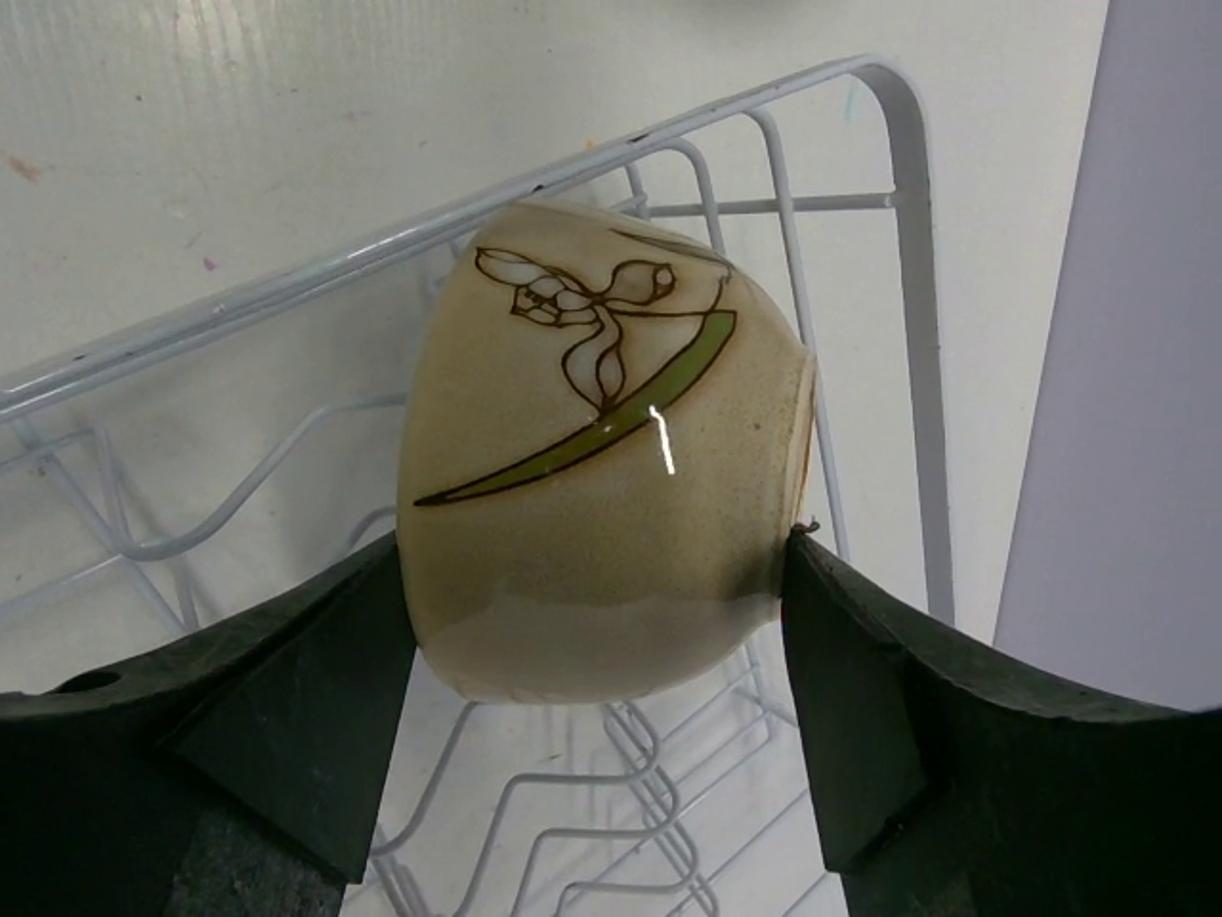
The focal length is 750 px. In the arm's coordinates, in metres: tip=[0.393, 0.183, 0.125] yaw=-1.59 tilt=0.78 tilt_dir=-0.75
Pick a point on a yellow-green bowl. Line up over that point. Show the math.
Yellow-green bowl: pixel (602, 518)
Where the gripper would land: (599, 548)
Error right in the picture ≈ -0.008 m
Error up in the picture ≈ 0.014 m
Picture right, in the arm's axes = (cos(yaw), sin(yaw)) = (cos(-1.59), sin(-1.59)) = (-0.019, -1.000)
Picture up, in the arm's axes = (-sin(yaw), cos(yaw)) = (1.000, -0.019)
Move = error right × picture right + error up × picture up = -0.008 × (-0.019, -1.000) + 0.014 × (1.000, -0.019) = (0.014, 0.008) m
Goal = tip + move = (0.393, 0.183) + (0.014, 0.008) = (0.407, 0.191) m
Distance to move = √(0.014² + 0.008²) = 0.016 m
Lined up before moving (within 0.02 m)? 0.016 < 0.02, so yes
